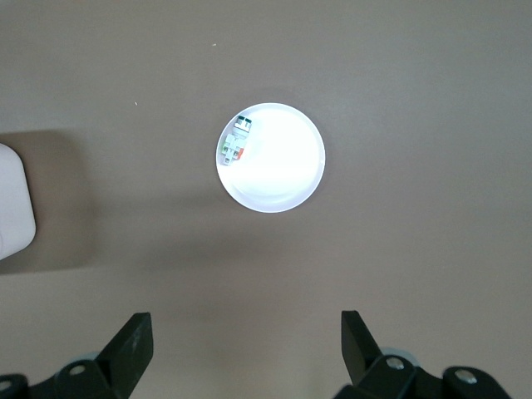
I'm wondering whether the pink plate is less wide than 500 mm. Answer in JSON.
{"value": true}

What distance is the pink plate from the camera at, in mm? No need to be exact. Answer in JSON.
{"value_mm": 560}

